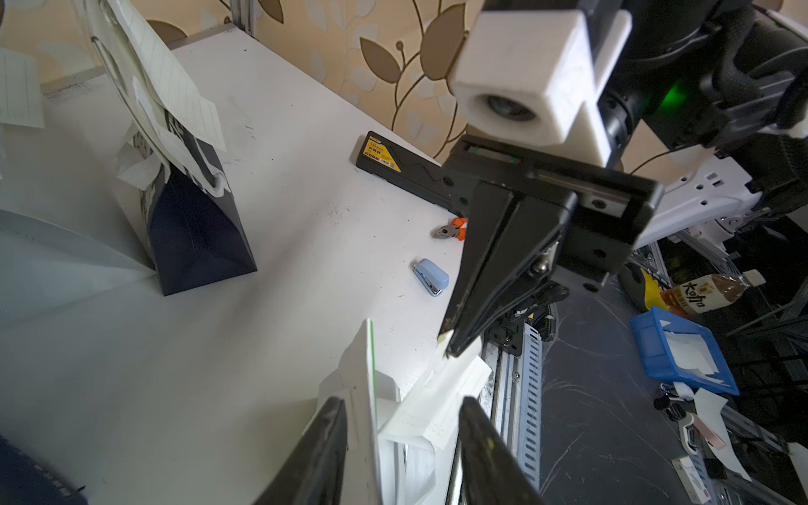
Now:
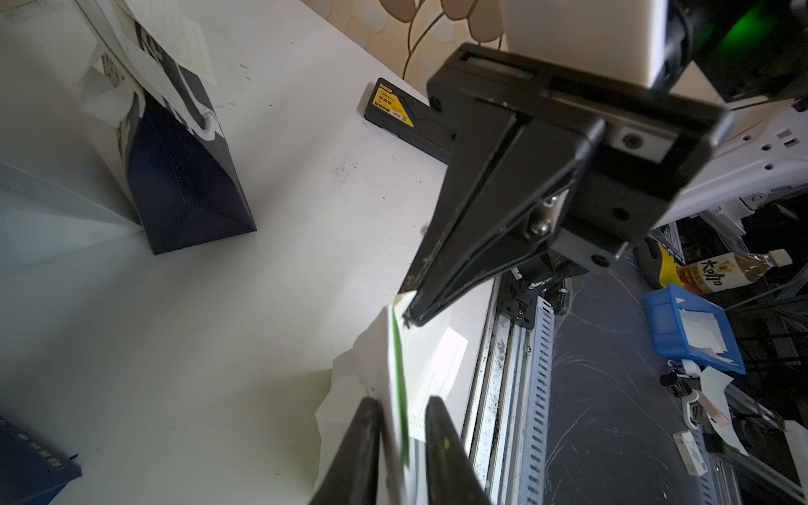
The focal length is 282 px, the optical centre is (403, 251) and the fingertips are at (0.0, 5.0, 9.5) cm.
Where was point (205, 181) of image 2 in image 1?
[213, 231]
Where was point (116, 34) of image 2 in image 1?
[151, 122]
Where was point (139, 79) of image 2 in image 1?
[166, 154]
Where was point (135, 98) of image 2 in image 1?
[162, 168]
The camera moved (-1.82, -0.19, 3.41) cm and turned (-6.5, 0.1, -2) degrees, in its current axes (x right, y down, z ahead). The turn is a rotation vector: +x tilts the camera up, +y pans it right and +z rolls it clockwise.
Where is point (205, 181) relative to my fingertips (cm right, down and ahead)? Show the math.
Match in image 1: (213, 231)
Lens distortion: small, but non-square pixels can throw off triangulation
Depth by eye ≈ 25.5 cm
Right of the camera ≈ -17.9 cm
Down from the camera ≈ -5.9 cm
Offset = (right, down, depth) - fingertips = (-17.9, -5.9, 25.5) - (0.0, 5.0, 9.5) = (-17.9, -10.9, 16.0) cm
Is that point where the fingertips would close? no
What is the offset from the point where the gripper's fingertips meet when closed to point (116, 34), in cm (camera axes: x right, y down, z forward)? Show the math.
Match in image 1: (151, 122)
Lens distortion: small, but non-square pixels can throw off triangulation
Depth by eye ≈ 14.5 cm
Right of the camera ≈ -14.8 cm
Down from the camera ≈ -10.5 cm
Offset = (right, down, depth) - fingertips = (-14.8, -10.5, 14.5) - (0.0, 5.0, 9.5) = (-14.8, -15.5, 5.0) cm
Is that point where the fingertips would close? no
